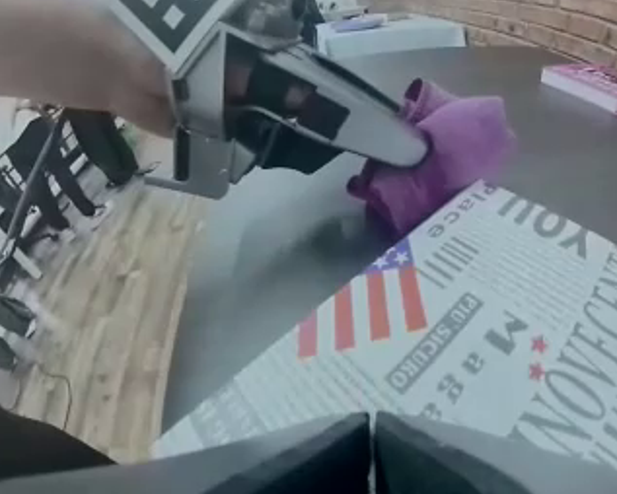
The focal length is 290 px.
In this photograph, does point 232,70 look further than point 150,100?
No

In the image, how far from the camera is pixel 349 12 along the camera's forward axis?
2646 mm

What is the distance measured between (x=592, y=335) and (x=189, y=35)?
22.8cm

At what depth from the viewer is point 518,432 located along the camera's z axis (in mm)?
78

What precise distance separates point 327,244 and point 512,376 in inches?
6.20

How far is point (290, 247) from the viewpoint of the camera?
0.233 meters

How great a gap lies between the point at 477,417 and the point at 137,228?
2.180m

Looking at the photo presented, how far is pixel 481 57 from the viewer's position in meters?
0.545

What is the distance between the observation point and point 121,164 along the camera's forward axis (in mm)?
2481

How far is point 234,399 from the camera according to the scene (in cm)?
12.4

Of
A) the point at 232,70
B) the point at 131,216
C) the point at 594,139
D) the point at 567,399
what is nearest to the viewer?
the point at 567,399

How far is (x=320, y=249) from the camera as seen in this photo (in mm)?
223

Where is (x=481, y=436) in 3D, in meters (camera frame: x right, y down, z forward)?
(0.050, 0.057, 0.067)

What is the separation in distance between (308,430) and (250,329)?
0.352 feet

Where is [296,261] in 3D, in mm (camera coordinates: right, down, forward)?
(-9, 11, 221)

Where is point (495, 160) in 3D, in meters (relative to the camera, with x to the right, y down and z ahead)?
(0.116, -0.058, 0.159)

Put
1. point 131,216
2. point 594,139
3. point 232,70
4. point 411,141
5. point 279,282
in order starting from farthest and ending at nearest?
point 131,216, point 594,139, point 279,282, point 411,141, point 232,70

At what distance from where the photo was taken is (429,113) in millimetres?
159

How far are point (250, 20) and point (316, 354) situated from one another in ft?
0.537

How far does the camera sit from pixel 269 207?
0.281 meters

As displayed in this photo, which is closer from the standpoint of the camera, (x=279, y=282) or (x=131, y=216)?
(x=279, y=282)

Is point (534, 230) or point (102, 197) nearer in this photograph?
point (534, 230)

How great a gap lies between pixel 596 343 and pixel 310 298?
6.45 inches
